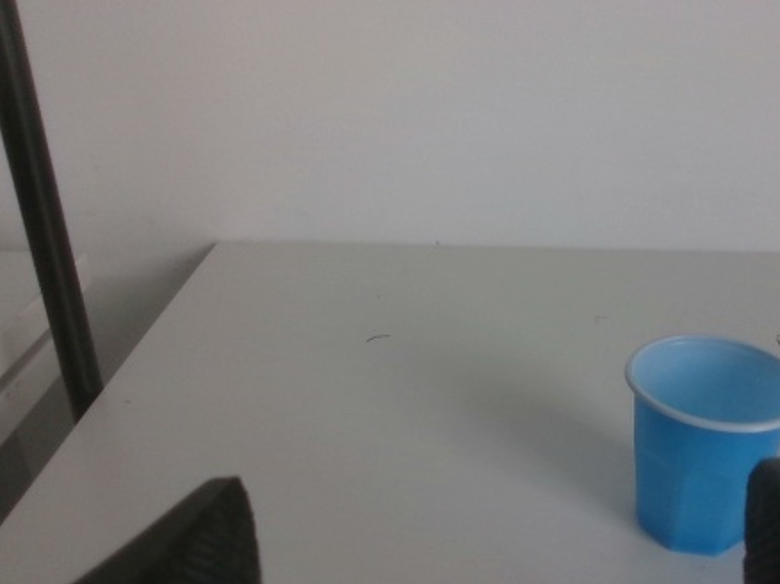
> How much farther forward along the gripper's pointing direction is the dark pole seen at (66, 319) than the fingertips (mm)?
308 mm.
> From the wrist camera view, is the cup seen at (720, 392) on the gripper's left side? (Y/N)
N.
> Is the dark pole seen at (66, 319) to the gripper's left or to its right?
Left.
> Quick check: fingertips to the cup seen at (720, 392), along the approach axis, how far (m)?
0.224 m.
